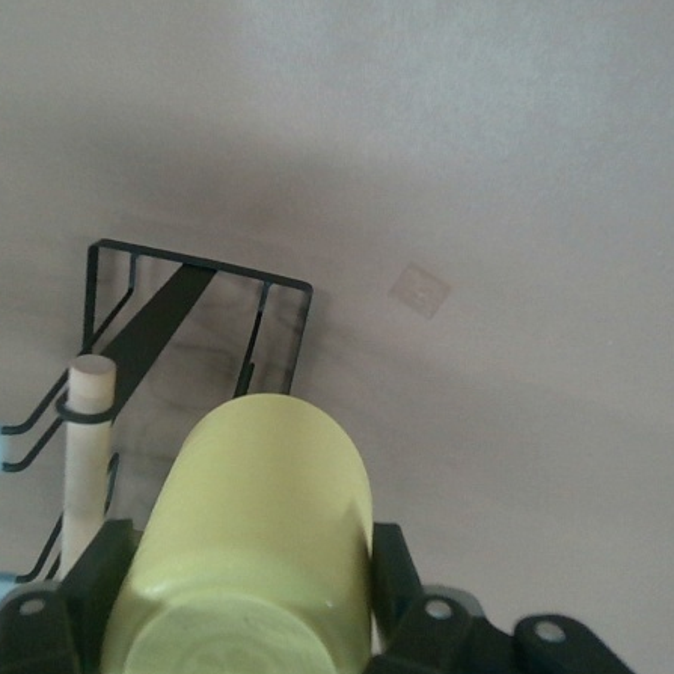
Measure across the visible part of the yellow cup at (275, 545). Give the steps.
Real span ≈ 5.2 cm
Opposite edges: (139, 545), (370, 545)
Apparent span = 370 − 139 = 231 px
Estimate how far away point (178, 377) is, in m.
0.373
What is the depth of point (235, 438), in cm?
14.9
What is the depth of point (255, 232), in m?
0.333
